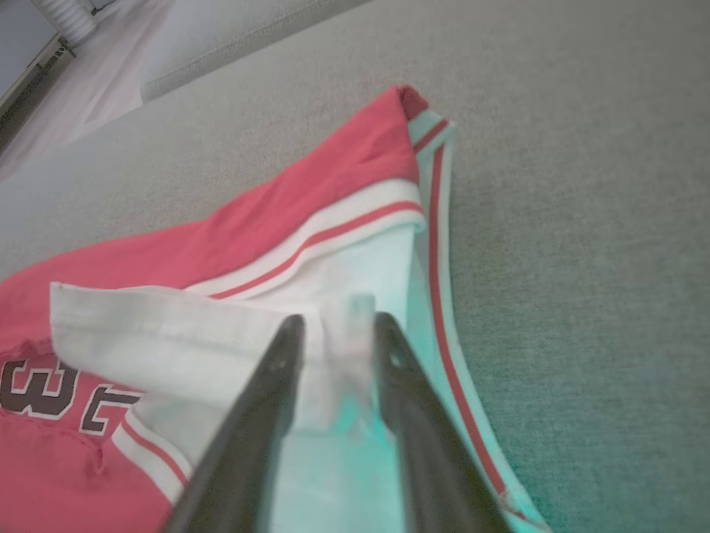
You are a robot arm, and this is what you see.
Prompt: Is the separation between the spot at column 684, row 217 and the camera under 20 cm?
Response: Yes.

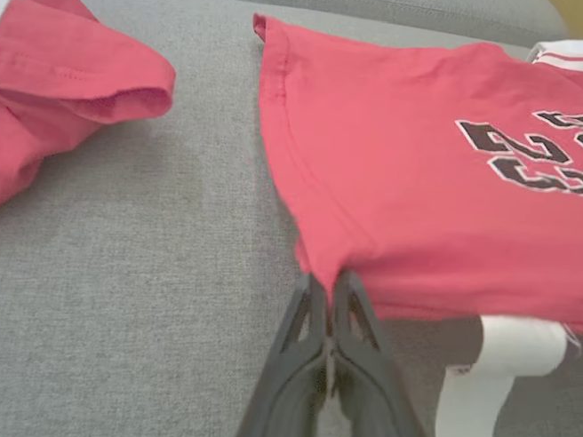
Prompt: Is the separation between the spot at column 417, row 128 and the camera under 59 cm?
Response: Yes.

